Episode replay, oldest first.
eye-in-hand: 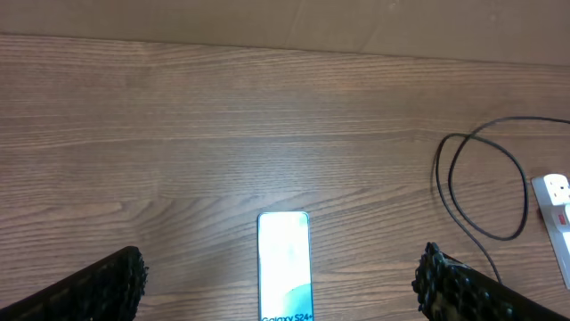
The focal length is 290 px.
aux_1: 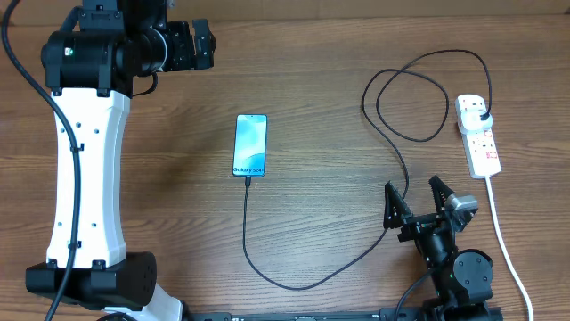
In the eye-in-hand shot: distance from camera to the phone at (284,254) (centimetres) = 41.5
